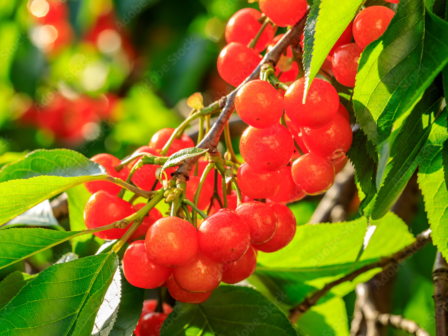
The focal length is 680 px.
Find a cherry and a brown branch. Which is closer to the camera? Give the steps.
Cherry: at (267, 147), depth ≈ 23.9 cm
Brown branch: at (229, 101), depth ≈ 26.9 cm
Comparison: 23.9 < 26.9
Closer: cherry
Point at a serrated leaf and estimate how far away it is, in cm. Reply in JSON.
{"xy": [407, 152], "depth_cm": 22.7}
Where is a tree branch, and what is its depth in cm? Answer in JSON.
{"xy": [356, 273], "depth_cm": 31.8}
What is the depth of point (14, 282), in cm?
28.4
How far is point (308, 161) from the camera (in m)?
0.25
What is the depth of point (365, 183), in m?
0.24
